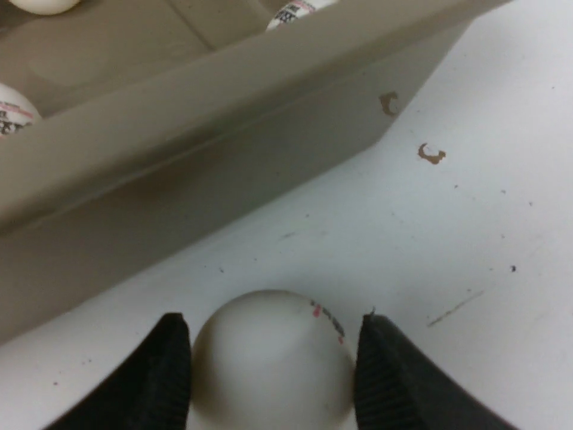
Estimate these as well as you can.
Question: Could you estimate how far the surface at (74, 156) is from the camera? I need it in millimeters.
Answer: It's 78 millimeters away.

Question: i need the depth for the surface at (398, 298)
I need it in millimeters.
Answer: The surface at (398, 298) sits about 174 millimeters away.

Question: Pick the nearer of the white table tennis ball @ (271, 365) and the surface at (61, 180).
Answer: The surface at (61, 180), I think.

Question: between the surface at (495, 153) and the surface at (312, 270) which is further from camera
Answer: I think the surface at (495, 153).

